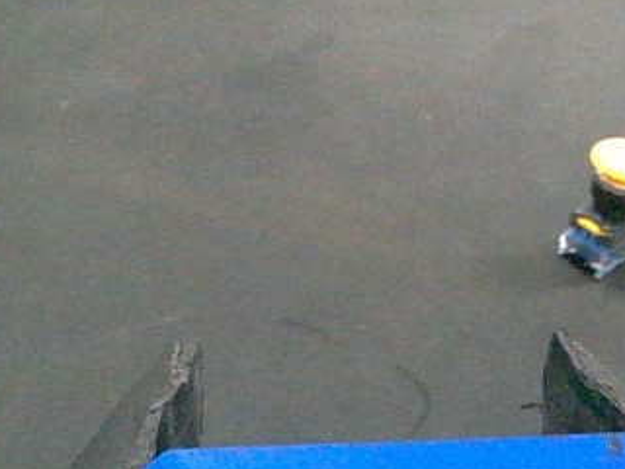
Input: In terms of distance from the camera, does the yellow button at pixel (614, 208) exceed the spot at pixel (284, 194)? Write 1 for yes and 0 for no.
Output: 0
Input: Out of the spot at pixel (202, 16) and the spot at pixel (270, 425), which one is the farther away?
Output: the spot at pixel (202, 16)
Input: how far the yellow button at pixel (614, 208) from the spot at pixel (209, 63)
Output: roughly 36.8 centimeters
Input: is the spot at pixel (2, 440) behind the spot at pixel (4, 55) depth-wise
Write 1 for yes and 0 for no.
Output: 0
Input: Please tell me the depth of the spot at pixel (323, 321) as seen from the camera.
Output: roughly 44.2 centimeters
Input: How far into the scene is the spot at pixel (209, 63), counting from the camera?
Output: roughly 67.6 centimeters
